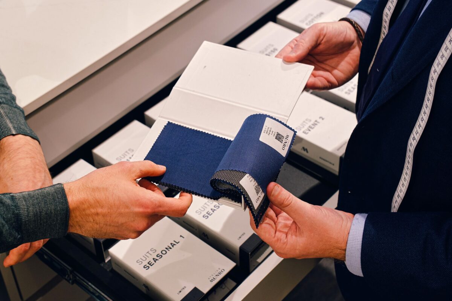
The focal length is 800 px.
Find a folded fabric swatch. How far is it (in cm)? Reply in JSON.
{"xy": [224, 160], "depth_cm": 110.8}
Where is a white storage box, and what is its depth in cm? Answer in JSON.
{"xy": [225, 231], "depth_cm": 131.2}
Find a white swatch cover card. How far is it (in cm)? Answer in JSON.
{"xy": [229, 93], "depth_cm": 126.6}
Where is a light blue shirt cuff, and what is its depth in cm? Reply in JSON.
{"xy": [355, 244], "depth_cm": 111.6}
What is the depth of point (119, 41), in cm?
142.7
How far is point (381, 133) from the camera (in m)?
1.142
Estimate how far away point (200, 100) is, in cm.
125.8
